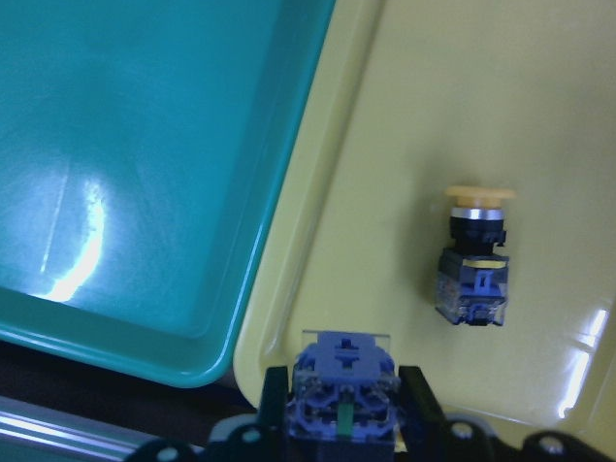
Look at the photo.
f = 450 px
So how far away from us is pixel (375, 307) in this picture? Report lengths in millimetres. Number only. 282
So how far away from us is pixel (306, 399) in this picture? Report lengths in millimetres. Number only. 138
So how far away from us is pixel (275, 319) in this picture? Report lengths in millimetres. Number only. 260
